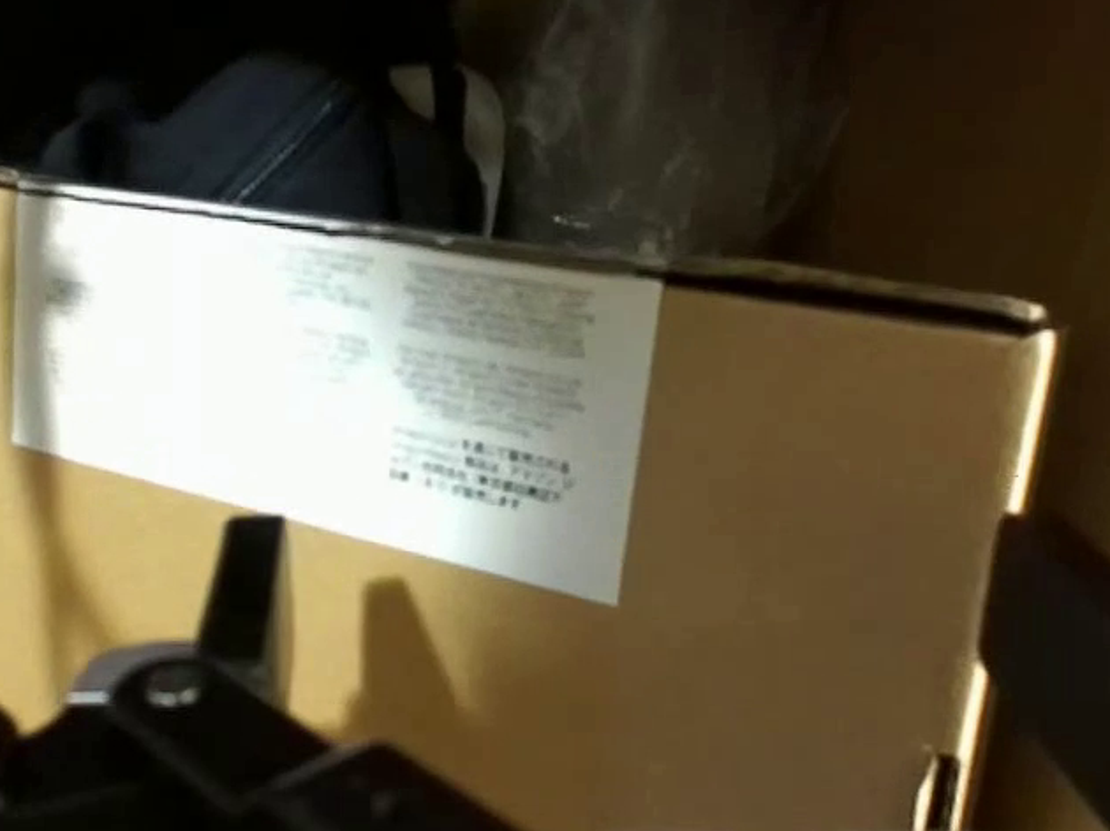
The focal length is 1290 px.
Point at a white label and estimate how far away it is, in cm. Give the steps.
Pixel: (370, 386)
Endpoints: (301, 521), (342, 239)
Apparent size = √((342 − 301)² + (521 − 239)²) = 285 px
Actual size ≈ 4.7 cm
Depth = focal length × actual size ÷ apparent size = 1290 × 4.7 ÷ 285 = 21.3 cm
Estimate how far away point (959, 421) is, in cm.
16.7
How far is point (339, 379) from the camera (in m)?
0.204
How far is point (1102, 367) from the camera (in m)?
0.184
